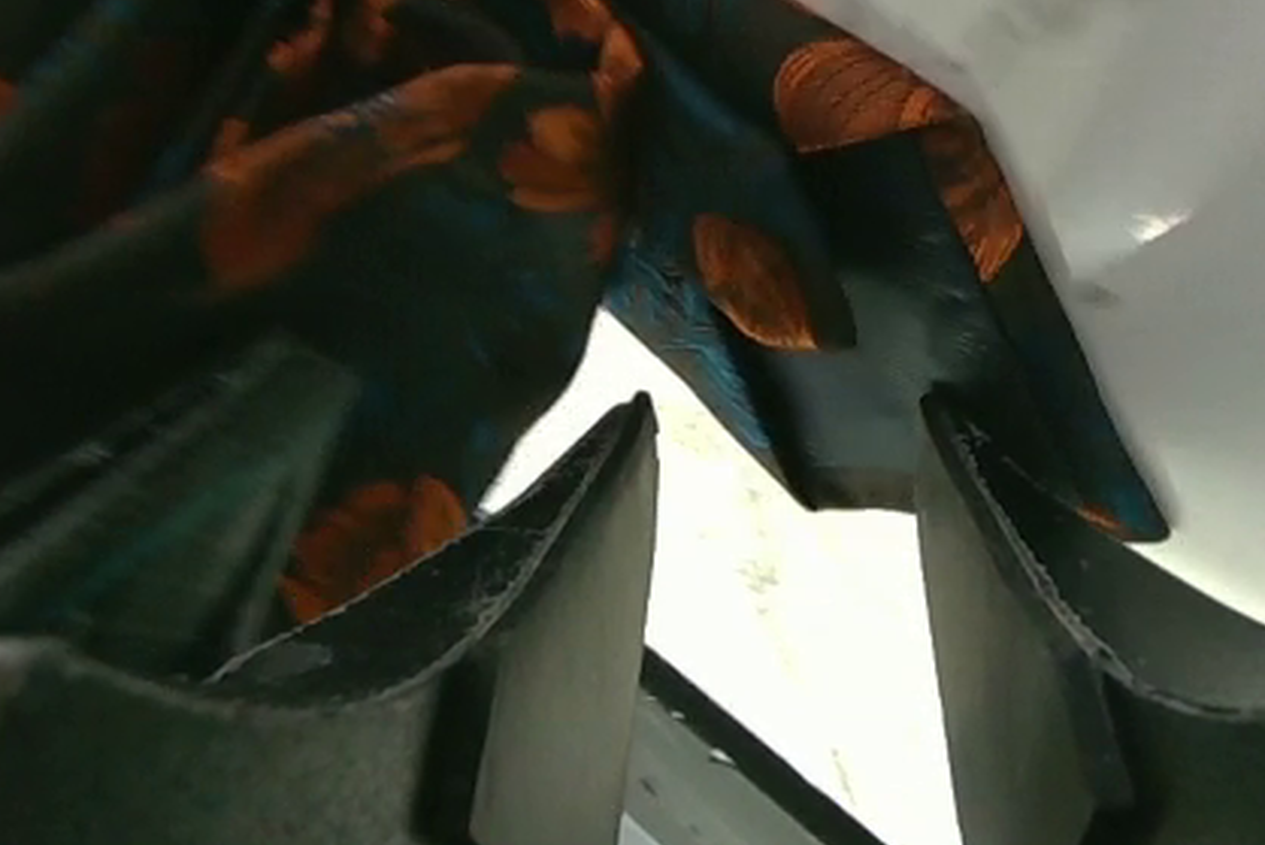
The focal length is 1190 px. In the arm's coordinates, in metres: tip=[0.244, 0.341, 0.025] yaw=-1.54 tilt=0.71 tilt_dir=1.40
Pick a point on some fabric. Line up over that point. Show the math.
Fabric: at (337, 71)
Spot straight below the gripper: (818, 397)
Offset right in the image: about -0.056 m
Offset up in the image: about 0.038 m
Image right, in the arm's axes = (cos(yaw), sin(yaw)) = (cos(-1.54), sin(-1.54)) = (0.031, -1.000)
Image up, in the arm's axes = (-sin(yaw), cos(yaw)) = (1.000, 0.031)
Move = offset right * image right + offset up * image up = -0.056 * (0.031, -1.000) + 0.038 * (1.000, 0.031) = (0.036, 0.057) m
Goal = tip + move = (0.244, 0.341) + (0.036, 0.057) = (0.280, 0.398) m
Length of the move = sqrt(0.036^2 + 0.057^2) = 0.067 m
Lined up before the move (within 0.02 m)? 0.067 >= 0.02, so no
